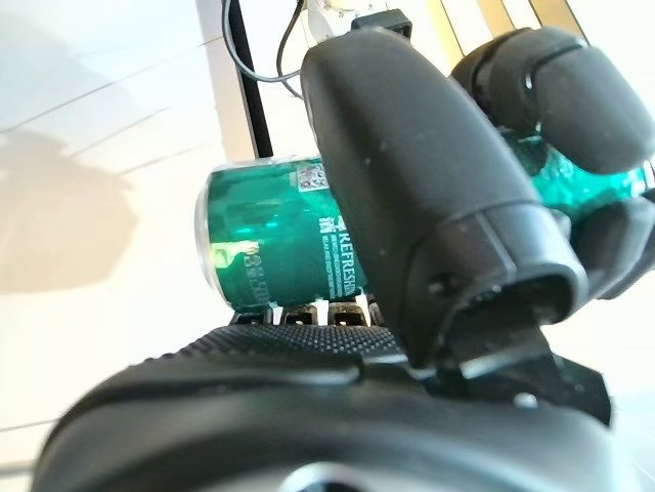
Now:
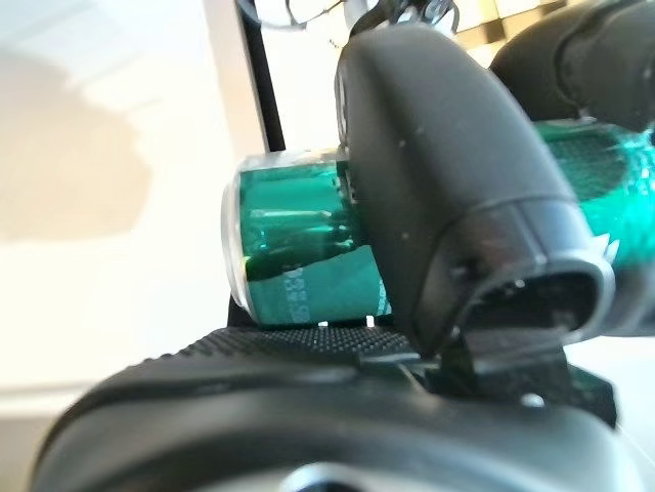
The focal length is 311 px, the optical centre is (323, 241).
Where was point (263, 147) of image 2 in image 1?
hidden
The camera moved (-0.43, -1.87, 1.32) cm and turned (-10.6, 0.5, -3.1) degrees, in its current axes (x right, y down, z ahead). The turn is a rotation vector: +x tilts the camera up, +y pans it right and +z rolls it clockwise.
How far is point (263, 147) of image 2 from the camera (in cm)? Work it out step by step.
Same point in image 1: hidden, so can't triangulate
Depth ≈ 32.7 cm
